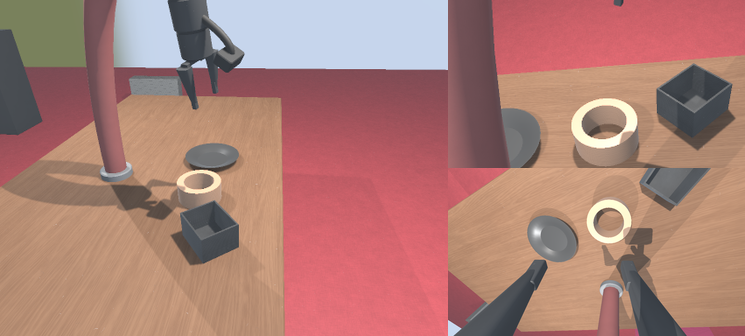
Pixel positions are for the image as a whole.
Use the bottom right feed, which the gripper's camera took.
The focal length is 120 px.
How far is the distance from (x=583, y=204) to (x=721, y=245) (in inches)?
15.37

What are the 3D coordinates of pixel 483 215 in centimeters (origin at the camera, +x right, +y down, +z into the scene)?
(-37.8, -12.3, 40.8)

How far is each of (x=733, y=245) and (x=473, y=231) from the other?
83.4 cm

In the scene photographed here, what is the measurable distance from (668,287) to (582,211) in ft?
1.300

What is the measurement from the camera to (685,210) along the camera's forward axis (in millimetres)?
299

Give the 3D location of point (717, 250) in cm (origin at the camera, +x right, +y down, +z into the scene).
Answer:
(33.6, -0.4, 33.8)

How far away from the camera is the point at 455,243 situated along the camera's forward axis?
50.3cm

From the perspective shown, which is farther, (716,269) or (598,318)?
(598,318)

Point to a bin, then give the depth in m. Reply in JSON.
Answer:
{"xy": [672, 182], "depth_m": 0.273}

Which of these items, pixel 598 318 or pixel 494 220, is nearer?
pixel 494 220

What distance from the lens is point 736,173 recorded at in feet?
0.820

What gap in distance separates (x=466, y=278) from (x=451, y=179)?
3.403 feet

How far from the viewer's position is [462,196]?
1.108 meters

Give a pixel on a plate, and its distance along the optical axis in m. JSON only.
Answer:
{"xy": [551, 238], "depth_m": 0.406}

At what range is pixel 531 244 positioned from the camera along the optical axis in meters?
0.412

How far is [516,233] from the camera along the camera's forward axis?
1.388ft

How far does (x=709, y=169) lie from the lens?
0.683 feet

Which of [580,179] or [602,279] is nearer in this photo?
[580,179]

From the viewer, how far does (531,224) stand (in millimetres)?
373
